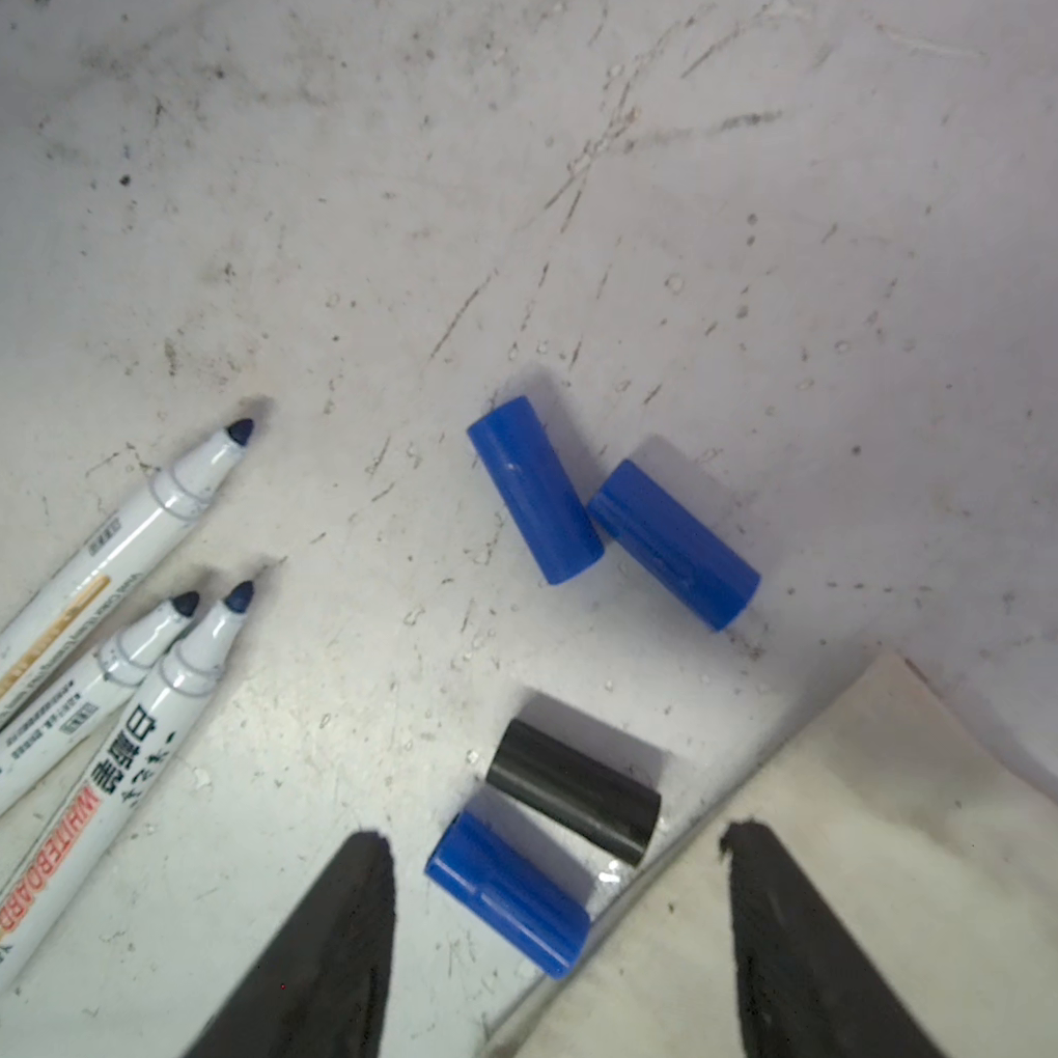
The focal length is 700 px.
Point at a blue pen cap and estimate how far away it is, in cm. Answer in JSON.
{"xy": [511, 442], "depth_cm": 13.5}
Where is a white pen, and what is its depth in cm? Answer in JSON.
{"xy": [159, 516], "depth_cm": 14.6}
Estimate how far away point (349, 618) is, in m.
0.15
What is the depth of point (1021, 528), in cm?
13.2
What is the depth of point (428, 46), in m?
0.14
